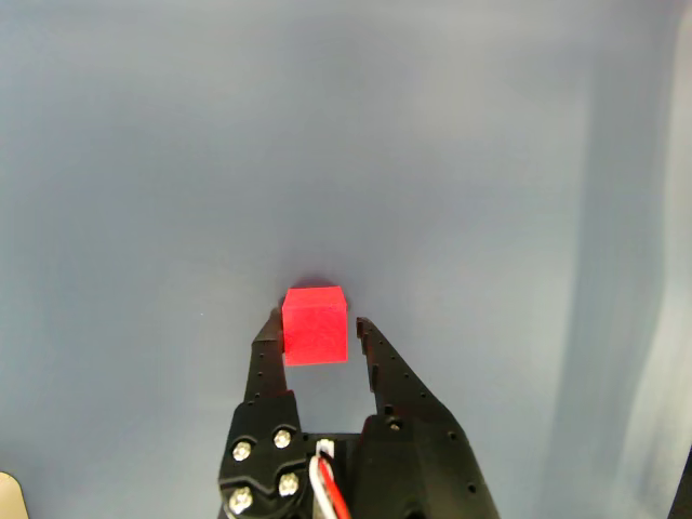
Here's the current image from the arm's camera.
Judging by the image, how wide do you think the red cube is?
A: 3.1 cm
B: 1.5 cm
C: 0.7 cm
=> A
